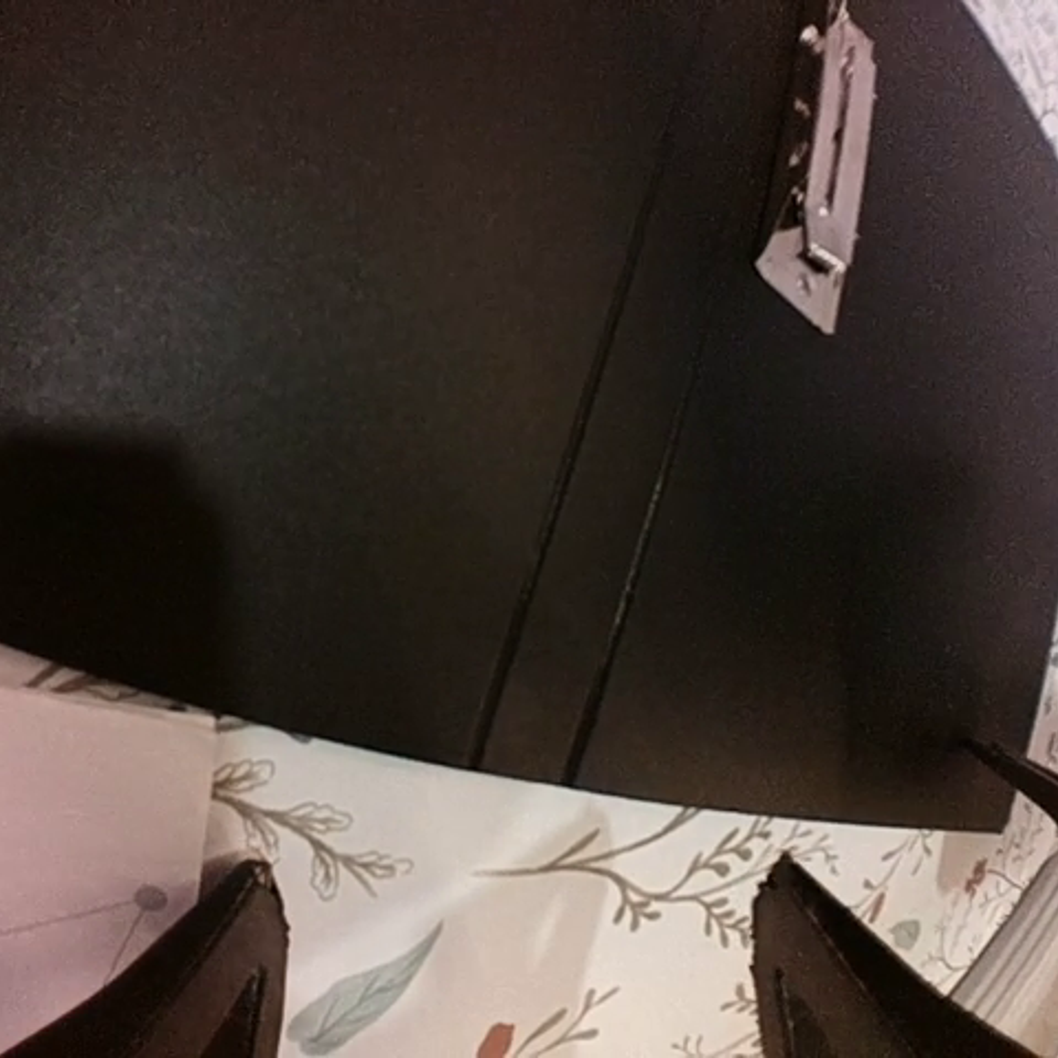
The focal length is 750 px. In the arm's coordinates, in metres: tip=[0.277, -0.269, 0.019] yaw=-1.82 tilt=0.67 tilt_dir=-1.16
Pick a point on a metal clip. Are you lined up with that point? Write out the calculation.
Metal clip: pixel (816, 188)
Spot straight below the gripper: (449, 850)
Gap right in the image ~ 0.086 m
Gap up in the image ~ 0.123 m
Image right, in the arm's axes = (cos(yaw), sin(yaw)) = (cos(-1.82), sin(-1.82)) = (-0.247, -0.969)
Image up, in the arm's axes = (-sin(yaw), cos(yaw)) = (0.969, -0.247)
Move = gap right * image right + gap up * image up = 0.086 * (-0.247, -0.969) + 0.123 * (0.969, -0.247) = (0.098, -0.114) m
Goal = tip + move = (0.277, -0.269) + (0.098, -0.114) = (0.375, -0.383) m
Length of the move = sqrt(0.098**2 + (-0.114)**2) = 0.150 m
Lined up (within 0.02 m)? 0.150 >= 0.02, so no
